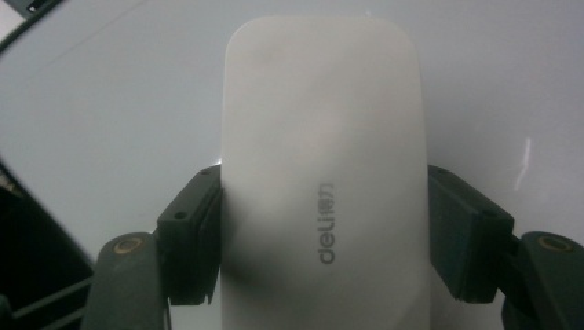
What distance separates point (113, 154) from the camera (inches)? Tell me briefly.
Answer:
Close to 4.6 inches.
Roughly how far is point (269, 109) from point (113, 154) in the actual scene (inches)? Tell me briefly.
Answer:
roughly 2.7 inches
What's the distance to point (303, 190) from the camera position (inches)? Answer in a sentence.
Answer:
That's 3.5 inches.
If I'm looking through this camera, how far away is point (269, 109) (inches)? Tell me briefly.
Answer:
Maybe 3.6 inches.
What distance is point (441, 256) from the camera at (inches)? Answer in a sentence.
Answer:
Its depth is about 3.2 inches.
